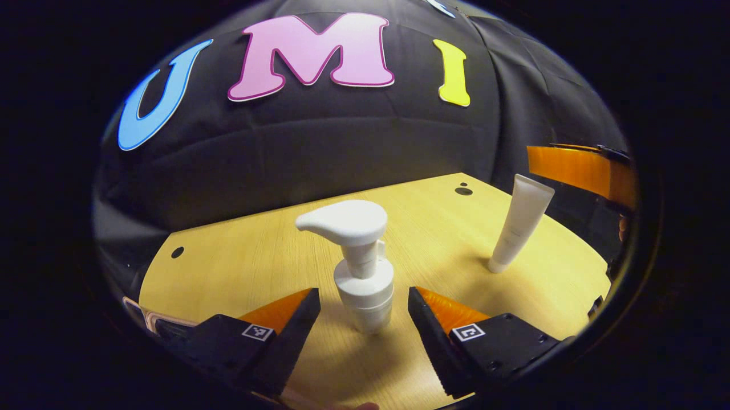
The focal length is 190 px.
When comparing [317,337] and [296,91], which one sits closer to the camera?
[317,337]

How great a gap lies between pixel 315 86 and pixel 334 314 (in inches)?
18.29

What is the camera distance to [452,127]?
0.499 meters

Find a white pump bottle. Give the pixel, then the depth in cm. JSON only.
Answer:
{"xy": [363, 267], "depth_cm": 11.1}

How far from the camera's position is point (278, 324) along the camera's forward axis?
7.8 cm

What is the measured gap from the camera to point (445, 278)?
0.254 metres

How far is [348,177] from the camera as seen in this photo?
1.579 feet

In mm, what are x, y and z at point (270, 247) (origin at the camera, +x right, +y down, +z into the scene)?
(-201, 91, 334)

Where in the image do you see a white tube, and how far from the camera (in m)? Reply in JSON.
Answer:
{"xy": [519, 228], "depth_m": 0.189}

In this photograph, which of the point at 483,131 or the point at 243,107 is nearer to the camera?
the point at 243,107

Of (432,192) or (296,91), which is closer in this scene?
(296,91)

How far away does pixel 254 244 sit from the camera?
1.118ft

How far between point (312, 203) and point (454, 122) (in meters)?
0.524

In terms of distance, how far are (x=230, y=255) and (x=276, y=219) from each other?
16.2cm

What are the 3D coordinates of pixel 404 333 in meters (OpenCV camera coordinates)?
(0.044, 0.177, 0.177)

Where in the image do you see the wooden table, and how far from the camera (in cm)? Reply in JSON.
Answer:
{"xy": [256, 256], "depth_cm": 30.9}

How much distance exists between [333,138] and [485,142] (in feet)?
2.027

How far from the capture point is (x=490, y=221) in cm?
37.4

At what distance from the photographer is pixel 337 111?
0.353 meters

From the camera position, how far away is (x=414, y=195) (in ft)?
1.644

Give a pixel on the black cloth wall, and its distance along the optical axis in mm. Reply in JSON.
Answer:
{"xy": [319, 154], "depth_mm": 407}
